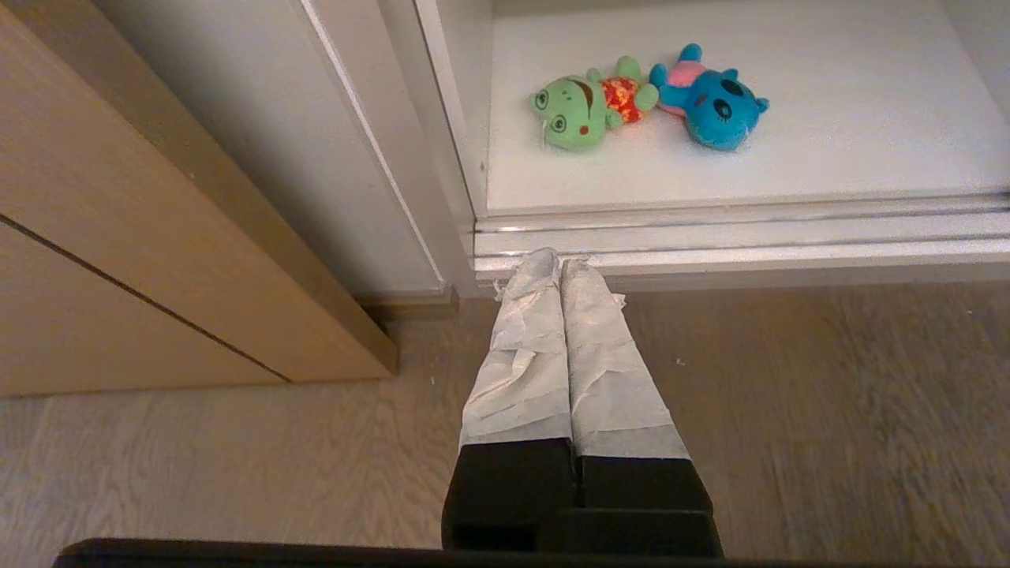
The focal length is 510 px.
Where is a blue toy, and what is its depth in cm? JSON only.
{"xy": [703, 93], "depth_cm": 73.1}
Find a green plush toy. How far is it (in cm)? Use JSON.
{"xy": [584, 105], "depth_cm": 74.4}
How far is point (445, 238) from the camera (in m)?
0.65
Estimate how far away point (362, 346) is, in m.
0.63
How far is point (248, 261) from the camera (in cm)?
42.4
